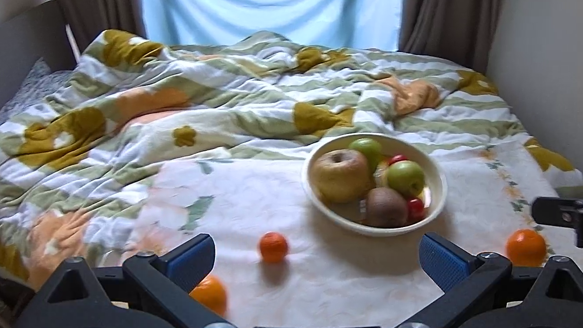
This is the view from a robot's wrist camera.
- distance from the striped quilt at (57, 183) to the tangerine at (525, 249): 1009 mm.
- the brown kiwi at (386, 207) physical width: 51 mm.
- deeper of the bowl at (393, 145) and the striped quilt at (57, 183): The striped quilt.
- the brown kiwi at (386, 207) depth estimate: 378 mm.
